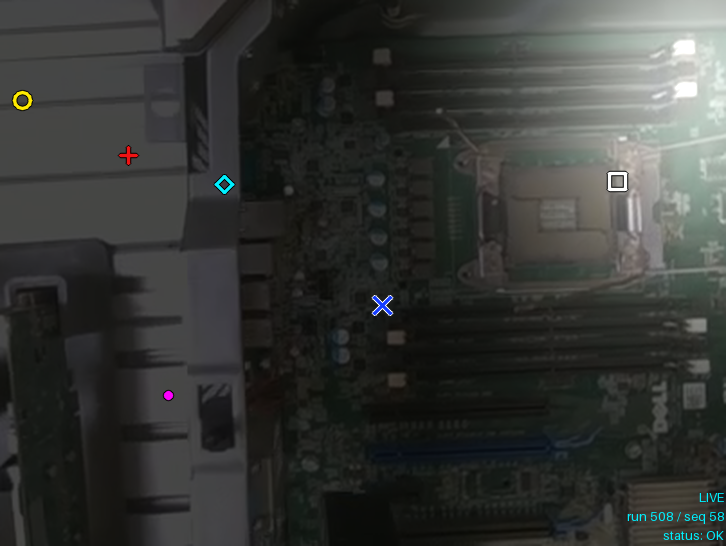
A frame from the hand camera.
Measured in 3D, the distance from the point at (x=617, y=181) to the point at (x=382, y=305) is 0.133 meters.
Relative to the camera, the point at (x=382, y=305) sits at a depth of 0.360 meters.
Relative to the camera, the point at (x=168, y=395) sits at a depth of 0.370 meters.
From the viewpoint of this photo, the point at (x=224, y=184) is 0.221 meters away.
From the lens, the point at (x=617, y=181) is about 0.367 meters away.
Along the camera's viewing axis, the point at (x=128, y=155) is 0.372 meters out.
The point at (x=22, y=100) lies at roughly 0.368 meters from the camera.
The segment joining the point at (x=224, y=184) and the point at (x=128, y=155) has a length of 0.175 meters.
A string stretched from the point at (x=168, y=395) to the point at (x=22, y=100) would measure 0.177 meters.
